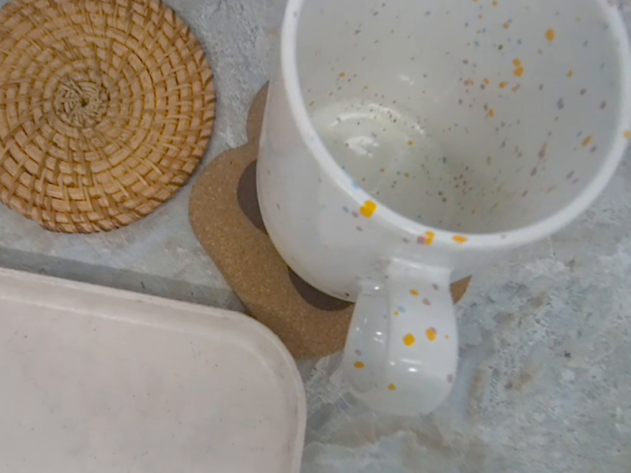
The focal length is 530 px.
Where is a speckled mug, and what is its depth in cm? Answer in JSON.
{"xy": [449, 82], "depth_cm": 19.4}
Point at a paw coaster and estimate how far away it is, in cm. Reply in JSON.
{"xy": [234, 244], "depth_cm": 21.6}
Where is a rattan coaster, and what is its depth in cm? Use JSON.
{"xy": [84, 104], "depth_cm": 22.4}
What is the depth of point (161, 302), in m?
0.201
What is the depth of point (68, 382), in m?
0.205
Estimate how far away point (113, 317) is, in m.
0.210
